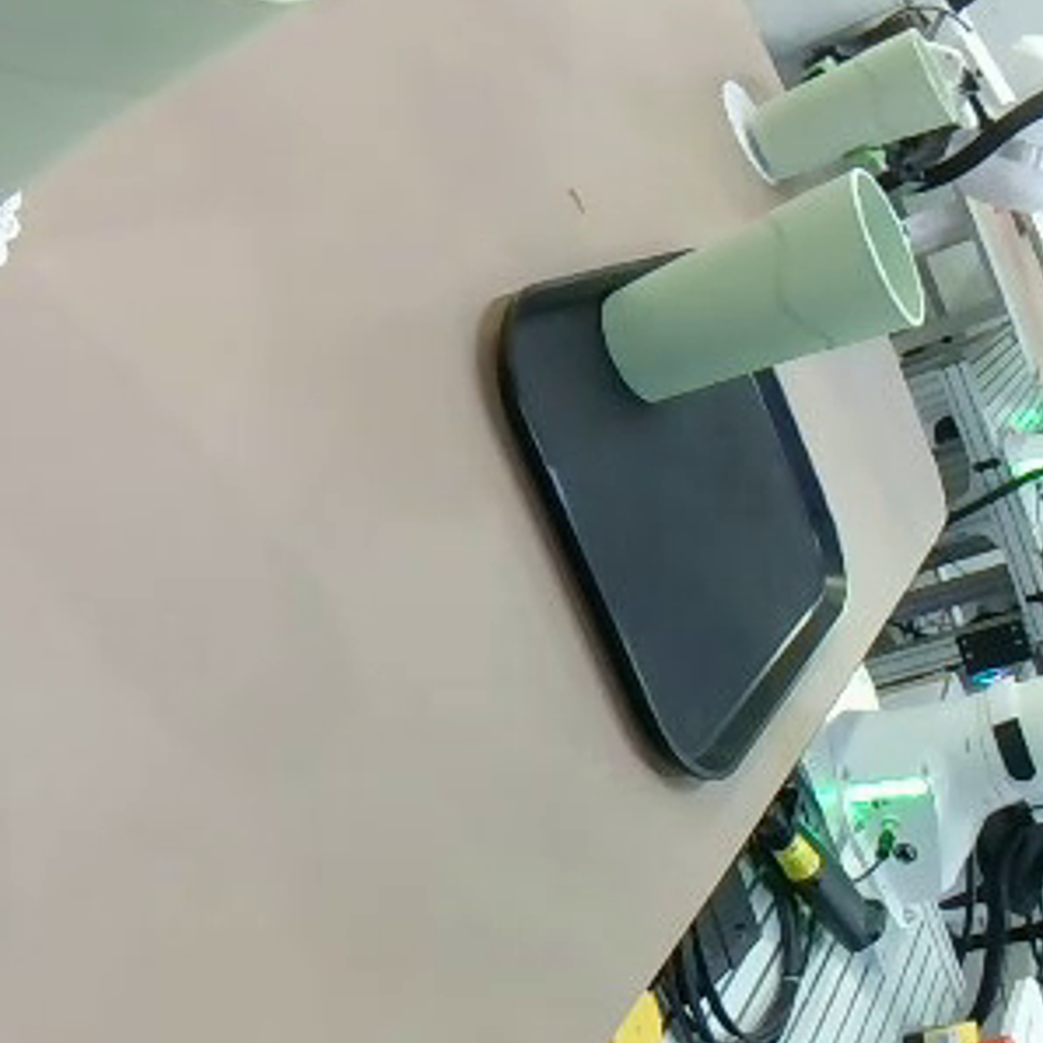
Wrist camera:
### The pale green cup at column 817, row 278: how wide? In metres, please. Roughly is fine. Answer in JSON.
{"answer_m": 0.07}

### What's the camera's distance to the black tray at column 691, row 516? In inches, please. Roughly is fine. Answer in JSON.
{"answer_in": 28}

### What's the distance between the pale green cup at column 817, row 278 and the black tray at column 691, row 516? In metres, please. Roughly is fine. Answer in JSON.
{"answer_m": 0.17}

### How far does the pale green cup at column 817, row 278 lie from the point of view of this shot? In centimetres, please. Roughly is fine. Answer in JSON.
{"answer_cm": 58}

